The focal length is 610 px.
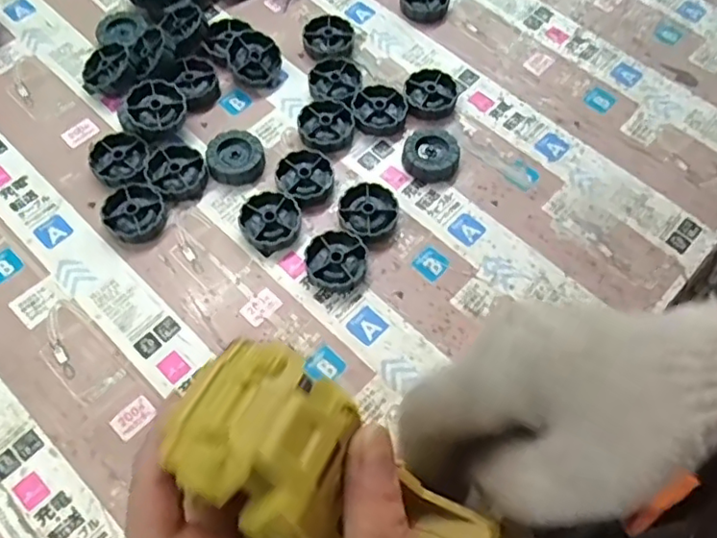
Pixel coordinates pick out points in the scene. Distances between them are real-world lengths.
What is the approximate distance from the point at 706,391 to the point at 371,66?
33.5cm

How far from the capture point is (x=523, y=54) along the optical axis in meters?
0.47

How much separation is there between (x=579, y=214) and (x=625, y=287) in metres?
0.06

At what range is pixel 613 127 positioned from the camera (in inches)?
17.37

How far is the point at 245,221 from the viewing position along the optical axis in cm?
39.4

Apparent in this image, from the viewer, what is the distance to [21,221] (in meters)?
0.40

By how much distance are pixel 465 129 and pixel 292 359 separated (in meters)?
0.29

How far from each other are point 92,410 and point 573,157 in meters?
0.35

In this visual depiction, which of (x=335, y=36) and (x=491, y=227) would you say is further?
(x=335, y=36)

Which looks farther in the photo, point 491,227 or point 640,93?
point 640,93

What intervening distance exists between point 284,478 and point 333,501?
2.9 centimetres

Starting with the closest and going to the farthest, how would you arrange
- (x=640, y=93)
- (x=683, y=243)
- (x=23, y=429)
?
(x=23, y=429) → (x=683, y=243) → (x=640, y=93)

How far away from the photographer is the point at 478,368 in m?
0.23

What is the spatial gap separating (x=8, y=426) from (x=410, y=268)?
0.826 ft

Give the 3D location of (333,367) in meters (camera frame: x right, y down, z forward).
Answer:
(-0.015, 0.059, 0.362)

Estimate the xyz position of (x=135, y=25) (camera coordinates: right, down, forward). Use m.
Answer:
(-0.170, -0.186, 0.464)

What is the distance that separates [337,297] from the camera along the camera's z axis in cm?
38.2

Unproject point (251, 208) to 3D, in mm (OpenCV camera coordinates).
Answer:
(-70, -39, 395)

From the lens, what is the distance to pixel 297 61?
1.540 feet

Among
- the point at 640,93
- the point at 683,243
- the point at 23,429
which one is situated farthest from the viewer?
the point at 640,93

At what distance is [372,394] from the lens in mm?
354

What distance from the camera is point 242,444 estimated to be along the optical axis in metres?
0.19
